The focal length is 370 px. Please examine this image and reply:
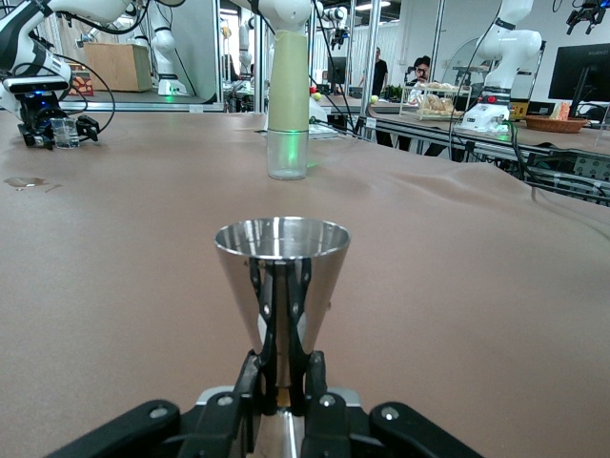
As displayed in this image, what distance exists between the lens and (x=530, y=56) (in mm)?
1505

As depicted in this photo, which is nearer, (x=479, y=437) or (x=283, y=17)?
(x=479, y=437)

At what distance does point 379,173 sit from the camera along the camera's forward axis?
29.14 inches

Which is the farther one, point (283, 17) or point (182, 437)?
point (283, 17)

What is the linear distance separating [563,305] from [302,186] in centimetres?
40.5

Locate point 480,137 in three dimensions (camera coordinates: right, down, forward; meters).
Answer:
(0.701, -0.388, 1.497)

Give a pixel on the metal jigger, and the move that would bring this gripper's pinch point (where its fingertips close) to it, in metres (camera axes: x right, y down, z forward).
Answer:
(281, 276), offset (0.002, -0.049, -0.051)

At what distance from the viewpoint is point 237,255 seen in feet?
0.372

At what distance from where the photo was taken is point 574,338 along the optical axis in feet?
0.883

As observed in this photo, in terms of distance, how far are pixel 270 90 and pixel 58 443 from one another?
1.844ft

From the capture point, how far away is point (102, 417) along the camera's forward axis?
0.189 m

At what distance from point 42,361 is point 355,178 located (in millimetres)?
551

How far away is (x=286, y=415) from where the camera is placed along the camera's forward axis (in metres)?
0.136

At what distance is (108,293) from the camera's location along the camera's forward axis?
29.5cm

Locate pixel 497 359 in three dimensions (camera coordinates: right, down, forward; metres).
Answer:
(0.125, 0.084, 0.244)

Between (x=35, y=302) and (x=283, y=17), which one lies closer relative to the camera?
(x=35, y=302)

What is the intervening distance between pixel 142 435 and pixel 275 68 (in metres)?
0.592

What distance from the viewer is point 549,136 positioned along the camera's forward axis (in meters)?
1.574
